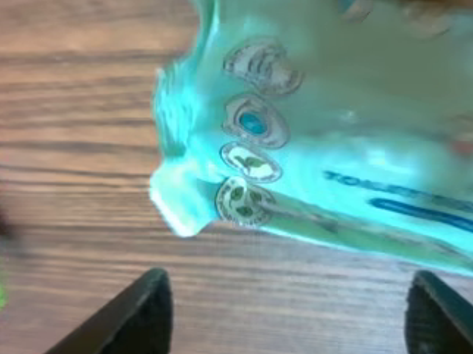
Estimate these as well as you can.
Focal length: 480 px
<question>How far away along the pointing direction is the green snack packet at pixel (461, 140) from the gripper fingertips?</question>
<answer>0.033 meters</answer>
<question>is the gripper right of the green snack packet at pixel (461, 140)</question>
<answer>no</answer>
